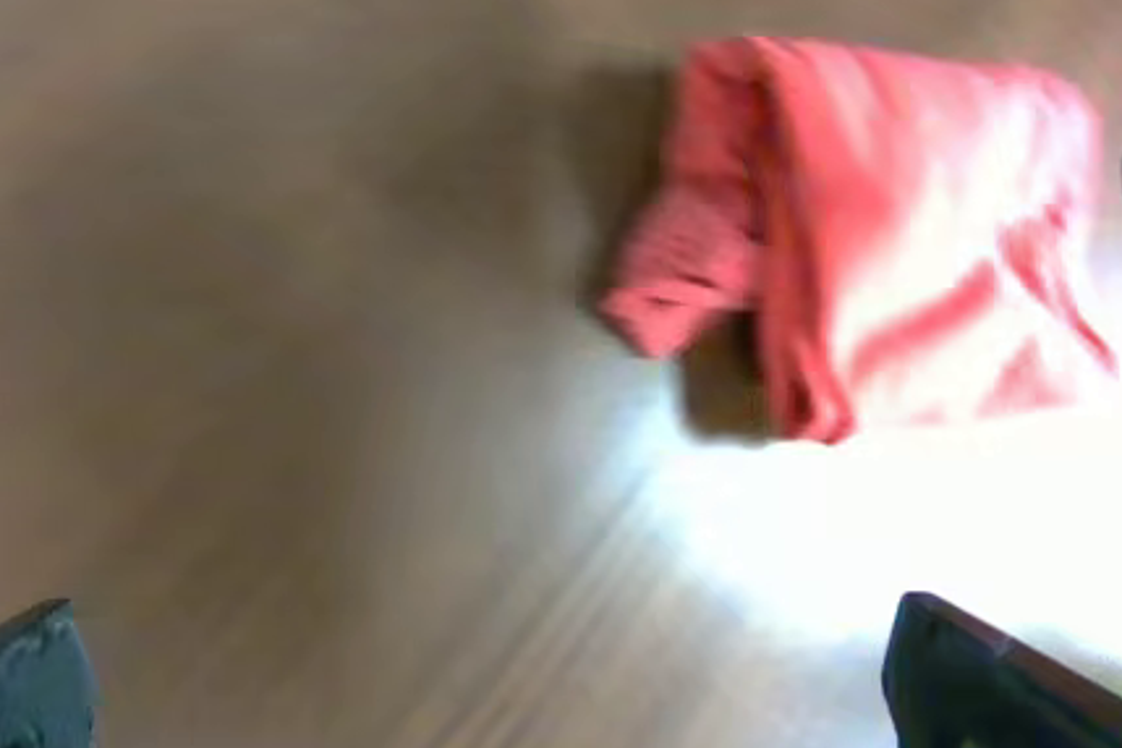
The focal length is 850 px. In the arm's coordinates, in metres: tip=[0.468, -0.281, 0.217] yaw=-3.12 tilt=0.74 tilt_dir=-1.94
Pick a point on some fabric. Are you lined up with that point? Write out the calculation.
Fabric: pixel (872, 207)
Where the gripper would land if lowered vertically: (285, 563)
Gap right in the image ≈ 0.221 m
Gap up in the image ≈ 0.142 m
Image right, in the arm's axes = (cos(yaw), sin(yaw)) = (cos(-3.12), sin(-3.12)) = (-1.000, -0.022)
Image up, in the arm's axes = (-sin(yaw), cos(yaw)) = (0.022, -1.000)
Move = gap right × image right + gap up × image up = 0.221 × (-1.000, -0.022) + 0.142 × (0.022, -1.000) = (-0.218, -0.147) m
New position = tip + move = (0.468, -0.281) + (-0.218, -0.147) = (0.250, -0.428) m
Length of the move = √((-0.218)² + (-0.147)²) = 0.263 m
Lined up (within 0.02 m)? 0.263 ≥ 0.02, so no
